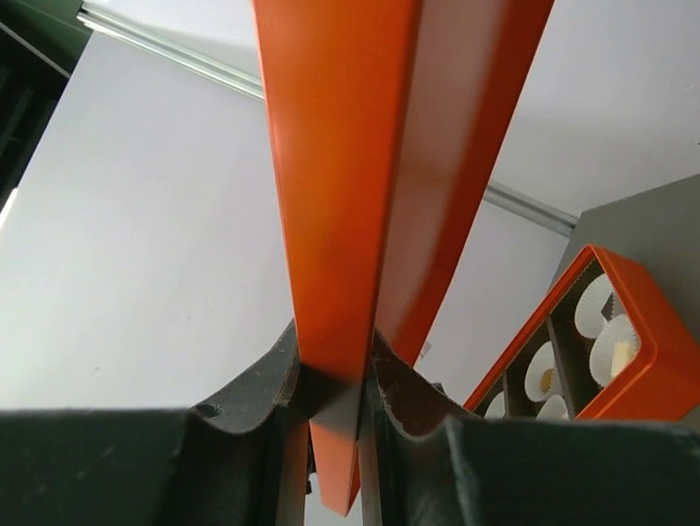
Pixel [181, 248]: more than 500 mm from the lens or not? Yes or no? yes
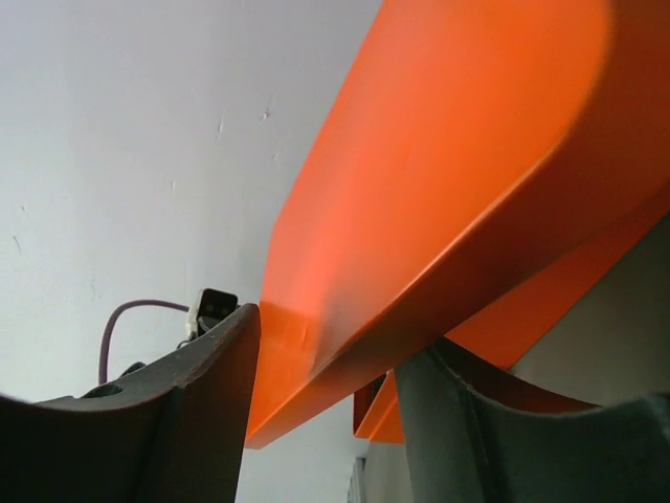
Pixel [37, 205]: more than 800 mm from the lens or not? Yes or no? no
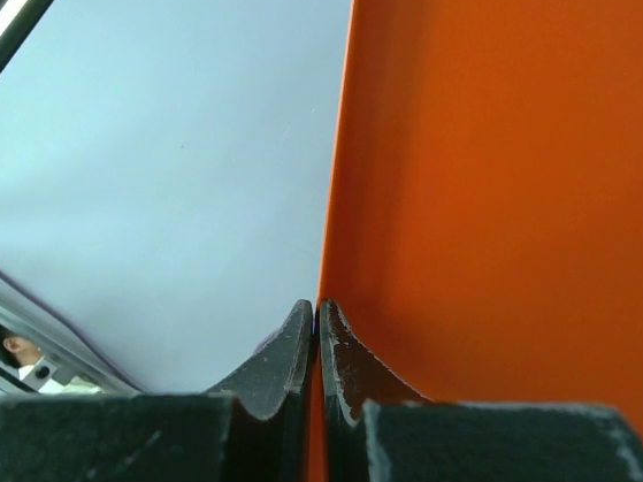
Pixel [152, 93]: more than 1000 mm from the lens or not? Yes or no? no
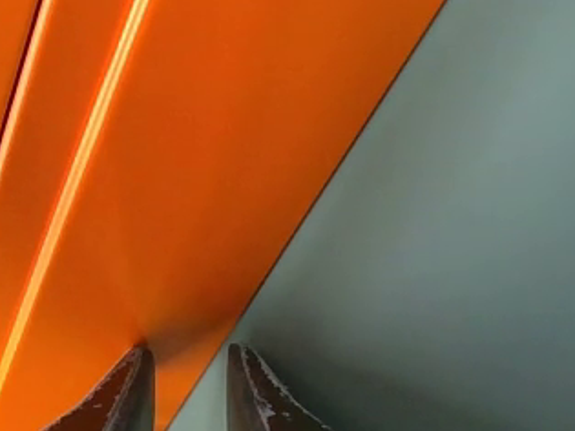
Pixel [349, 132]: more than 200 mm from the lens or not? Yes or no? no
